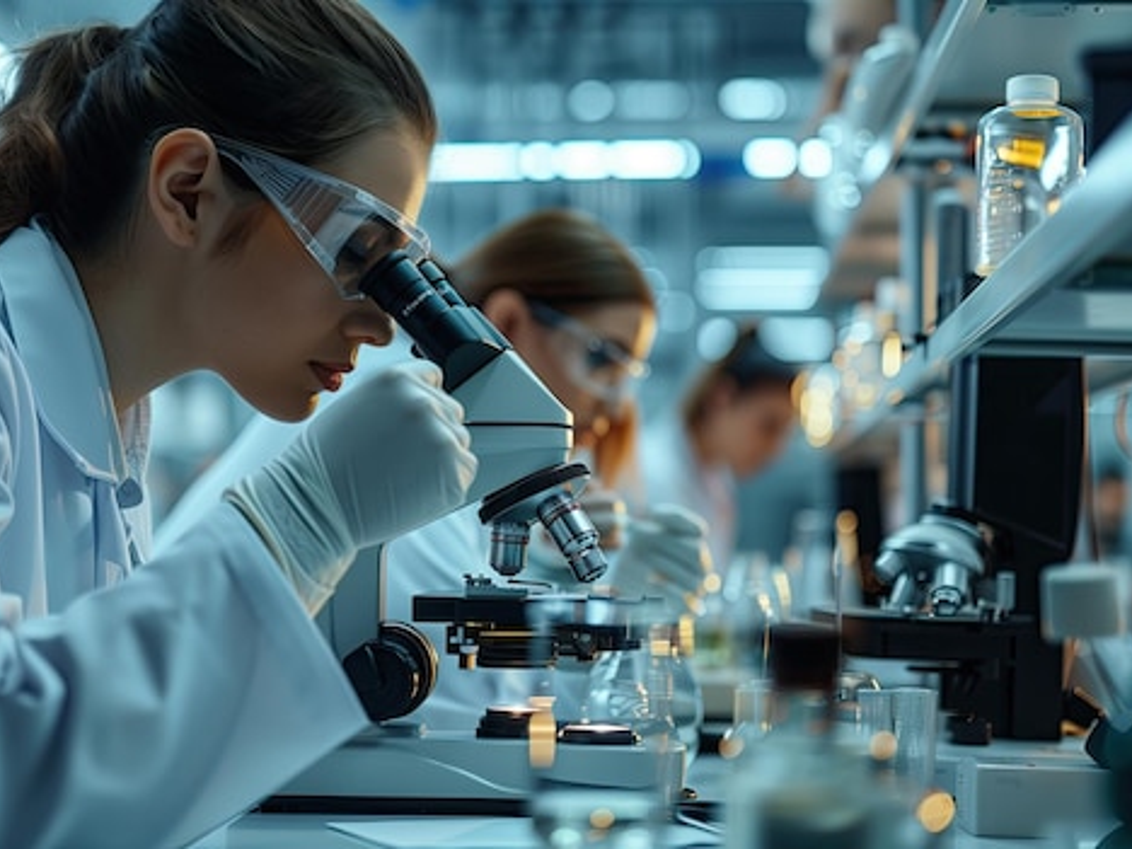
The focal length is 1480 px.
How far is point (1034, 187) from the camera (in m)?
1.94
